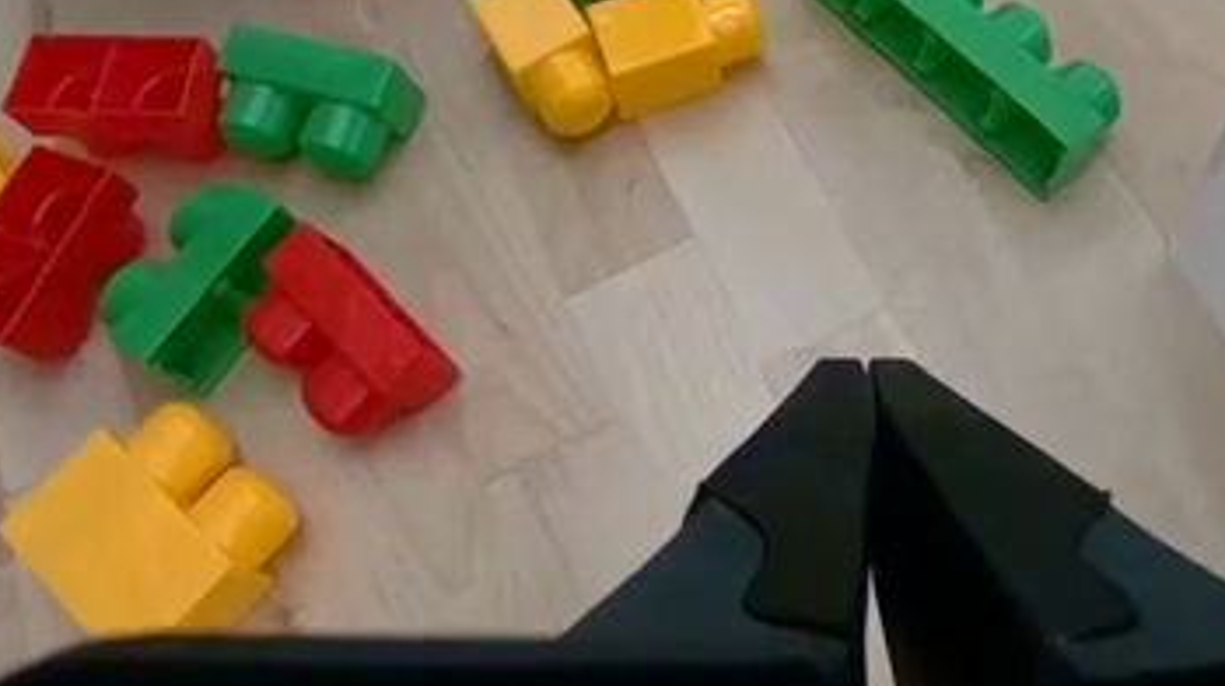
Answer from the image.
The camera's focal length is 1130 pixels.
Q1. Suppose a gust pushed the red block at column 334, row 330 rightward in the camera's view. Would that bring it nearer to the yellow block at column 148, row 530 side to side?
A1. no

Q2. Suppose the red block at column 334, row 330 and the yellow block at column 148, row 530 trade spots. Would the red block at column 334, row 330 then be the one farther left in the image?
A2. yes

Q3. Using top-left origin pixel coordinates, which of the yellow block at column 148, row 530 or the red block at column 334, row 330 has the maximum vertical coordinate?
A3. the yellow block

